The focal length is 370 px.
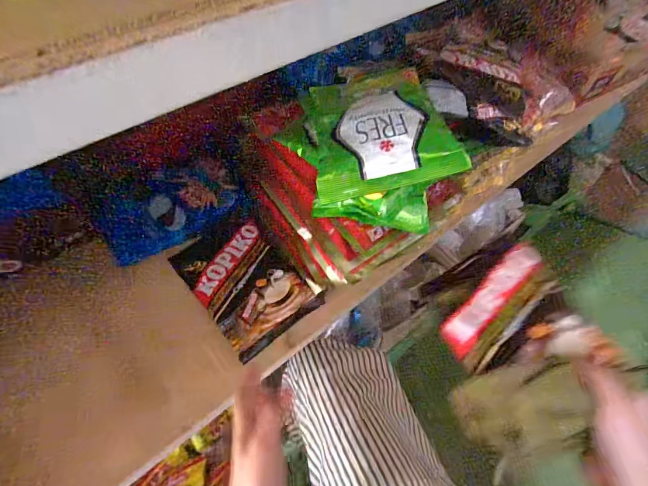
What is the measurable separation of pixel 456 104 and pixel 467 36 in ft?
0.463

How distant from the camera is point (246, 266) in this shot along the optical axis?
54.4 centimetres

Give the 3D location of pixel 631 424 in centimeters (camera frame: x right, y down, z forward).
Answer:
(24.4, 14.4, 27.3)

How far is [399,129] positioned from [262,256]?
0.939ft

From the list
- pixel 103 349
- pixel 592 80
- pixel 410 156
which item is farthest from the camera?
pixel 592 80

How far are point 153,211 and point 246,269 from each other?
180mm

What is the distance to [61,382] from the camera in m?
0.531

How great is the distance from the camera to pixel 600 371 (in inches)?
11.59

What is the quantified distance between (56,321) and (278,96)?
449 mm

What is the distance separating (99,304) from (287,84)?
43.9 centimetres

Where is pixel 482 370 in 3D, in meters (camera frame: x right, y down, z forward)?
(0.161, 0.128, 0.359)

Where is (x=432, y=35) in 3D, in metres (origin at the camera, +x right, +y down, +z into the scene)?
(0.162, -0.306, 0.530)

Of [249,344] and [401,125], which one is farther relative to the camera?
[249,344]

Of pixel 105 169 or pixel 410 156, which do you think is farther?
pixel 105 169

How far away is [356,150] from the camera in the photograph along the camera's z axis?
13.85 inches

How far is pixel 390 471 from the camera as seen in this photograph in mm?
508

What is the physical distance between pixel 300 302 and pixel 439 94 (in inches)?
13.17

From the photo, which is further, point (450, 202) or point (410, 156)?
point (450, 202)

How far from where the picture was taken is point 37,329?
20.45 inches

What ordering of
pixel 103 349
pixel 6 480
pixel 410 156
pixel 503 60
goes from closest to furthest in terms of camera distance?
pixel 410 156 → pixel 6 480 → pixel 503 60 → pixel 103 349

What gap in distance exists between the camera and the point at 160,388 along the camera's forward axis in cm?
61.7

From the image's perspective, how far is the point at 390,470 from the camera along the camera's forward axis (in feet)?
1.667

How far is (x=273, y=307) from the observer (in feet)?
1.656
